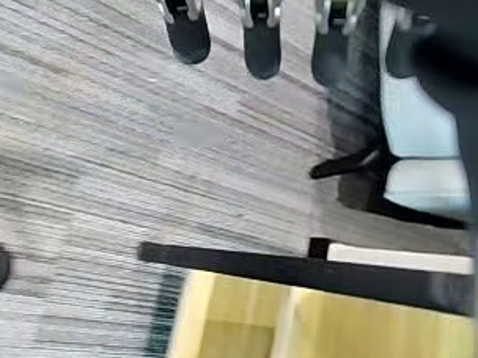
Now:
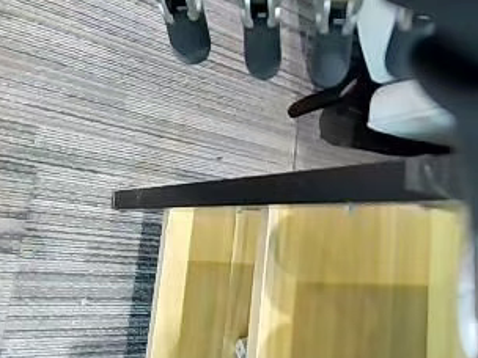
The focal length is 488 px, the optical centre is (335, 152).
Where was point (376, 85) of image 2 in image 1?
[395, 158]
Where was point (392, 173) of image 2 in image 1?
[415, 279]
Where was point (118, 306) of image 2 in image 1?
[130, 356]
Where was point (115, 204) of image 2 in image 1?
[140, 255]
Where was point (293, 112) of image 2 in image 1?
[313, 174]
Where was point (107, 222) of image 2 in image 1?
[130, 271]
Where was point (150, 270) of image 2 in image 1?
[165, 322]
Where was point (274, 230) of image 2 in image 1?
[296, 305]
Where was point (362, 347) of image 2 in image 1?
out of view
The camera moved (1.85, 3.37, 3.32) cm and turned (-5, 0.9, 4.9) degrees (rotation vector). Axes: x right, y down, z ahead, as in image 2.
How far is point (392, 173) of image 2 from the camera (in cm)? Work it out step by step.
In image 1: (415, 279)
Lens distortion: small
Without the rotation = (415, 279) rotated by (5, -0.9, -4.9) degrees = (414, 227)
Shift in y = 227 - 173 = 54 px
Pixels from centre = 227 - 152 = 75 px
Depth = (focal length * move down - pixels from centre * move ahead) / shift = (488 * 3.37 - 75 * 3.32) / 54 = (1644.56 - 249) / 54 = 1395.56 / 54 = 25.8 cm
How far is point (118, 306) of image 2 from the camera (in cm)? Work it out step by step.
In image 1: (130, 356)
Lens distortion: small
Without the rotation = (130, 356) rotated by (5, -0.9, -4.9) degrees = (144, 325)
Shift in x = 144 - 118 = 26 px
Pixels from centre = 144 - 335 = -191 px
Depth = (focal length * move right - pixels from centre * move ahead) / shift = (488 * 1.85 - (-191) * 3.32) / 26 = (902.8 - (-634.12)) / 26 = 1536.92 / 26 = 59.1 cm
